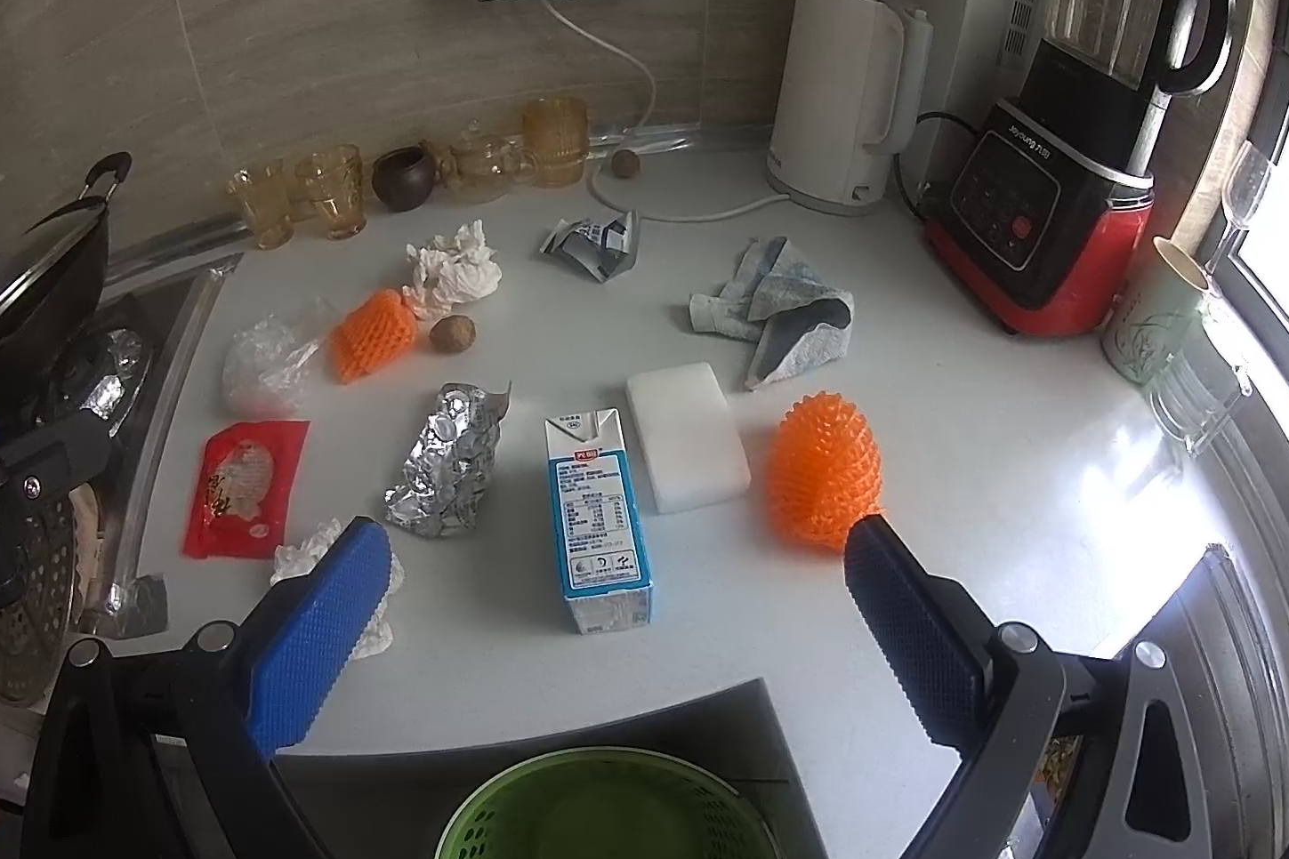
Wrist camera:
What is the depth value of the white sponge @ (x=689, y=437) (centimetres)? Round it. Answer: 34 centimetres
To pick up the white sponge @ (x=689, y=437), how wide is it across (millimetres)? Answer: 65 millimetres
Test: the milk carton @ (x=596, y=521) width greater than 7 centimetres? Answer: Nope
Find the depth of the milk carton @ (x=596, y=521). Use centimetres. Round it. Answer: 25 centimetres
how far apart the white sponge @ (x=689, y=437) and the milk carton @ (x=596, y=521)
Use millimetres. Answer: 107 millimetres
